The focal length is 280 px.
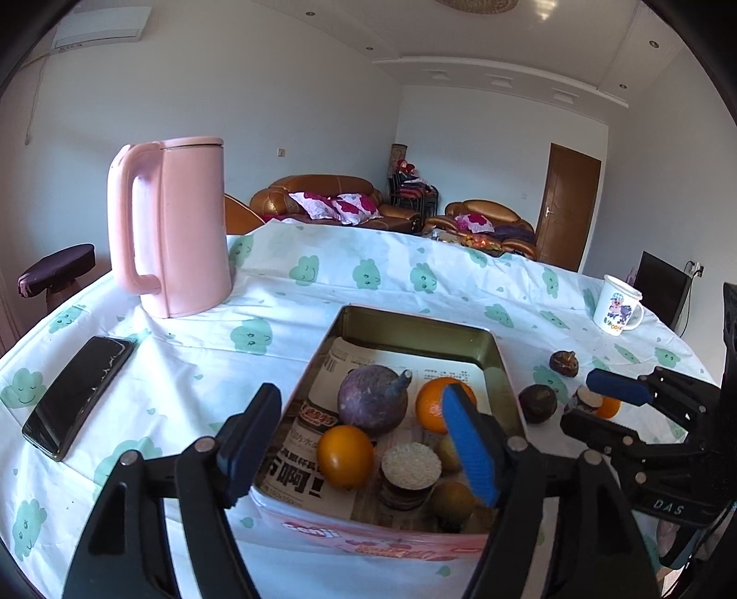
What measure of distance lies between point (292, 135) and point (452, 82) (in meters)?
2.835

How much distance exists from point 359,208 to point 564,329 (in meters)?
2.854

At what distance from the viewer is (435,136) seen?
381.7 cm

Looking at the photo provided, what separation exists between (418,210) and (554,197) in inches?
86.35

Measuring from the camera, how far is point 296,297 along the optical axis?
351mm

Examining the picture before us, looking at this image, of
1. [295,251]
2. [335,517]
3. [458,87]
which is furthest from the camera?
[458,87]

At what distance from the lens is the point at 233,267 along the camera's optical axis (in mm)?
408

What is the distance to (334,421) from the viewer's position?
19.4 centimetres

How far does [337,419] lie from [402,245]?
344 millimetres

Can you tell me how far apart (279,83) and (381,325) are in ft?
10.134

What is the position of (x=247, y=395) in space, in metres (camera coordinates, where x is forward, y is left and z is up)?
(0.207, 0.091, -0.064)

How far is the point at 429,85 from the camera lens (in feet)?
11.342

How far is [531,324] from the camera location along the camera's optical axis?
37.2 centimetres

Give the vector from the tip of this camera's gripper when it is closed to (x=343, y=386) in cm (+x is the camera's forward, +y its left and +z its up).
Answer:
(5.2, 1.1, -1.2)

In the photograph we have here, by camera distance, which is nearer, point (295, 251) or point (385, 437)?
point (385, 437)

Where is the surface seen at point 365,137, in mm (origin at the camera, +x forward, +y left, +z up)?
(3516, -63, 2595)

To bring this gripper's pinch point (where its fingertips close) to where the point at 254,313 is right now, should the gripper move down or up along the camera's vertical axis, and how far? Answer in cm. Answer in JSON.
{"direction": "up", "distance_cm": 3.7}

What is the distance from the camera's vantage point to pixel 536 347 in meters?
0.319

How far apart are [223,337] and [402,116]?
5.115 metres

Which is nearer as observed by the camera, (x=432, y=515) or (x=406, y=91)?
(x=432, y=515)

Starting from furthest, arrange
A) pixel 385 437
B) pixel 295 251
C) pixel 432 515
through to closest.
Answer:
pixel 295 251, pixel 385 437, pixel 432 515

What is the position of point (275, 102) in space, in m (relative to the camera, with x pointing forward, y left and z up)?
(2.148, 0.862, 2.140)

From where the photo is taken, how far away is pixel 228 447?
0.069 m

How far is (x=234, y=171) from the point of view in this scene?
85.58 inches

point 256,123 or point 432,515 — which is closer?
point 432,515

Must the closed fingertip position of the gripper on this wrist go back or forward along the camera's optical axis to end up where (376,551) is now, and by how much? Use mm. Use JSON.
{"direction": "back", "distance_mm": 26}

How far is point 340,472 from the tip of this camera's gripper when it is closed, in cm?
5.4
